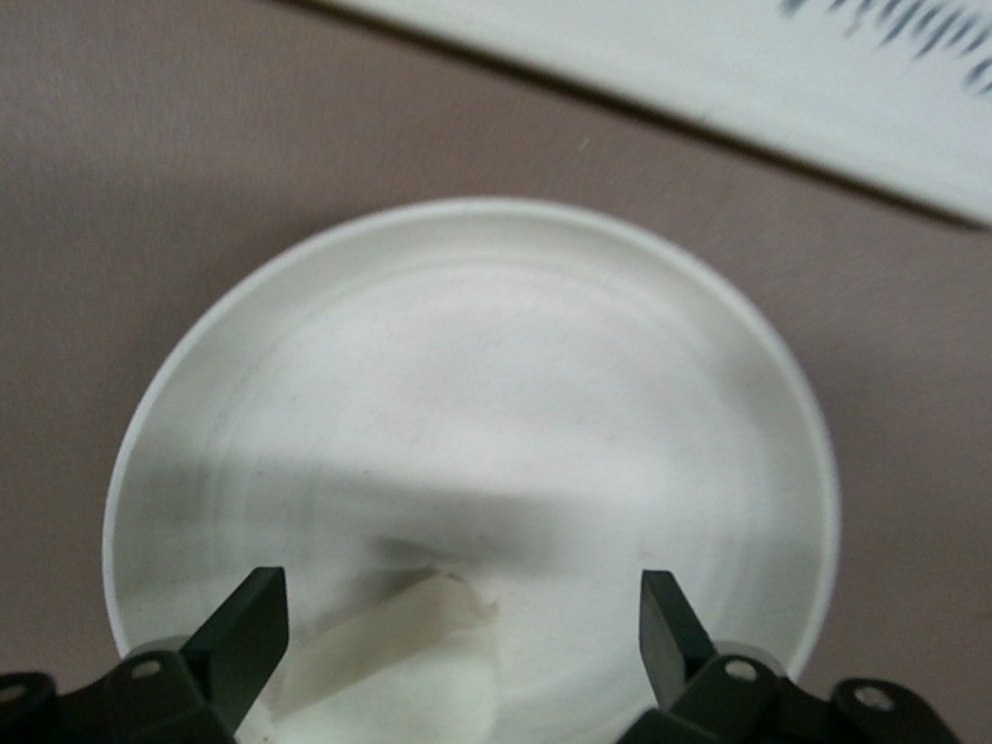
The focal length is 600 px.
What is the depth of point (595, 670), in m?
0.200
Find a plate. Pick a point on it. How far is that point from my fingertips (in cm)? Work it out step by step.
Where the fingertips would meet: pixel (463, 605), depth ≈ 16.4 cm
Plate: pixel (507, 394), depth ≈ 17.7 cm
Ahead = object depth - fingertip depth = 17.7 - 16.4 = 1.3 cm
Right of the fingertips ≈ 1.2 cm
Down from the fingertips ≈ -5.8 cm
Total distance = sqrt(ahead^2 + right^2 + down^2) = sqrt(1.3^2 + 1.2^2 + (-5.8)^2) = 6.1 cm
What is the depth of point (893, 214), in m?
0.179
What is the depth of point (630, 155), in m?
0.169
